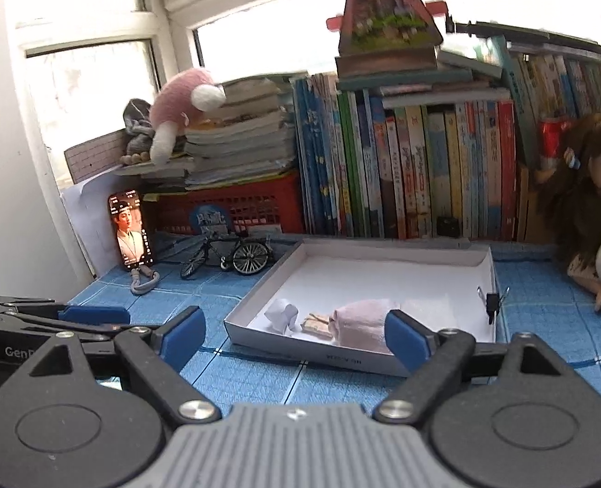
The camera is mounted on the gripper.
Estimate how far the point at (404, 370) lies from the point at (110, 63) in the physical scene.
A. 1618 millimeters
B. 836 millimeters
B. 836 millimeters

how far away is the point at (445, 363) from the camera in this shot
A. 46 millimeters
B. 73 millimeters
B. 73 millimeters

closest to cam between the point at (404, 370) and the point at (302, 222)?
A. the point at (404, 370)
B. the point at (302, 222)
A. the point at (404, 370)

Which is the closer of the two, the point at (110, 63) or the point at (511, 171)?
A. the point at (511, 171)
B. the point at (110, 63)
A. the point at (511, 171)

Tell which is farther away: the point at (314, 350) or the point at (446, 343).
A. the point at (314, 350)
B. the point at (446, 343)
A. the point at (314, 350)

